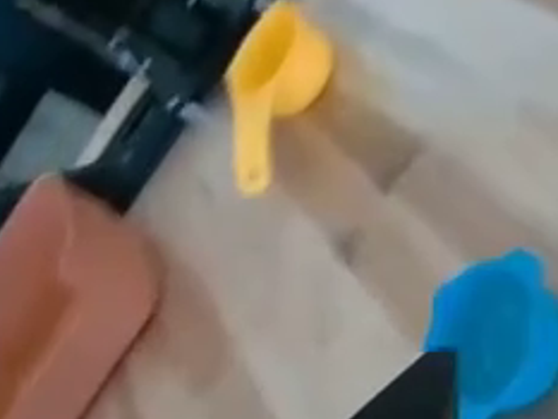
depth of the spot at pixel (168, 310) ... 584 millimeters
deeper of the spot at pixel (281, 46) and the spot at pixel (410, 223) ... the spot at pixel (281, 46)
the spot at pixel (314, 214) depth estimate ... 493 millimeters
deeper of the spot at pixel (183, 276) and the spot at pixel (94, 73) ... the spot at pixel (94, 73)
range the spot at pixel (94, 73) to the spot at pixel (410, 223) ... 775 millimeters
